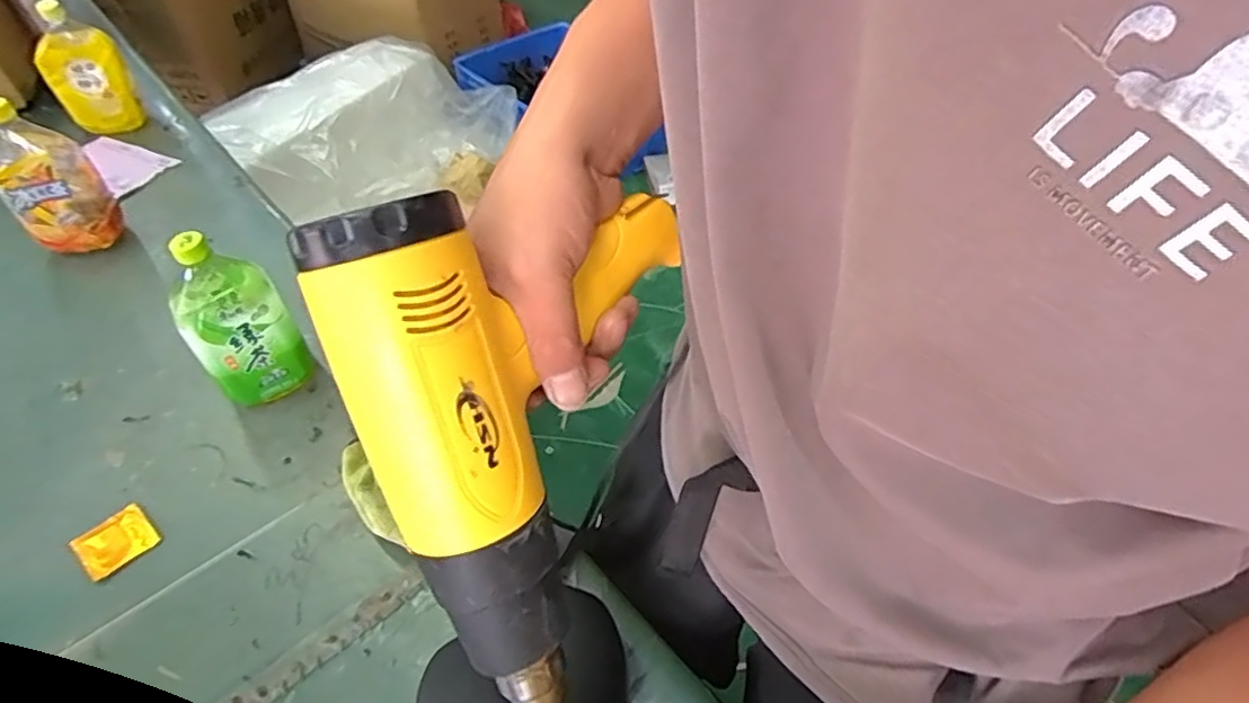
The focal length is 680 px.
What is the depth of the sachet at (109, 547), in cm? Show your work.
Opposite edges: (80, 564), (150, 519)
Real span ~ 8.2 cm
Span in pixels = sqrt((150 - 80)**2 + (564 - 519)**2) = 83 px
Distance = focal length * real span / span in pixels = 680 * 8.2 / 83 = 67.2 cm
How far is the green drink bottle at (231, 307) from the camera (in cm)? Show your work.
Opposite edges: (176, 234), (284, 397)
Real span ~ 20.7 cm
Span in pixels = sqrt((284 - 176)**2 + (397 - 234)**2) = 196 px
Distance = focal length * real span / span in pixels = 680 * 20.7 / 196 = 71.8 cm
